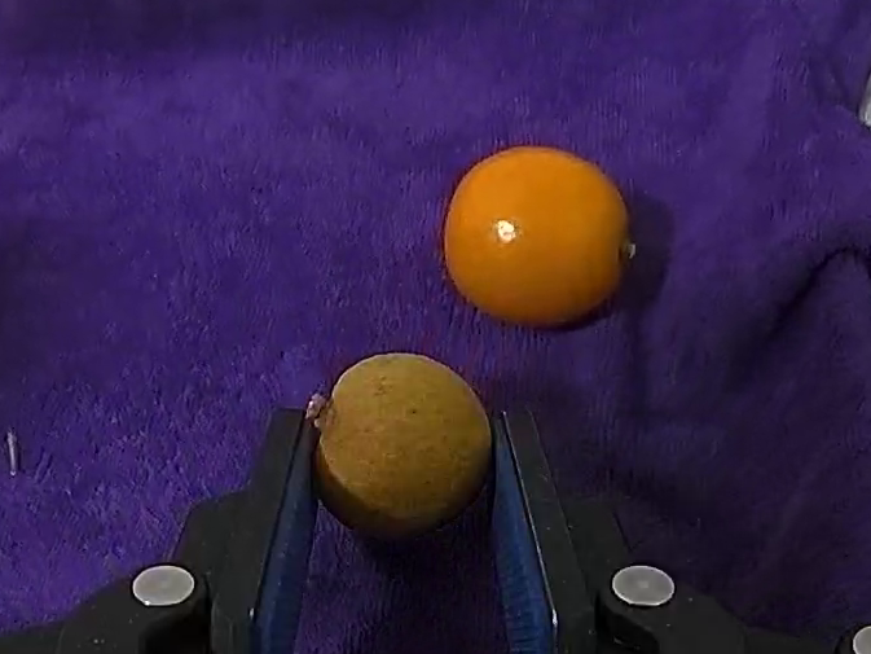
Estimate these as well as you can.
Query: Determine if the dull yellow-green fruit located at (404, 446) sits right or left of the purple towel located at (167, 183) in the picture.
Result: Right
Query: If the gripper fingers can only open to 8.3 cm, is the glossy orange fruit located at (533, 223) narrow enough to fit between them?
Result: Yes
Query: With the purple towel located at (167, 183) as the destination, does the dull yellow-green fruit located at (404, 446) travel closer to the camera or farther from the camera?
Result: Farther
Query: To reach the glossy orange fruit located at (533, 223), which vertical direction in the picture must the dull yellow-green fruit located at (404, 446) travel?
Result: Up
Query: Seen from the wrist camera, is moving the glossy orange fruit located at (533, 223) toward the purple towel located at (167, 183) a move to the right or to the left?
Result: Left
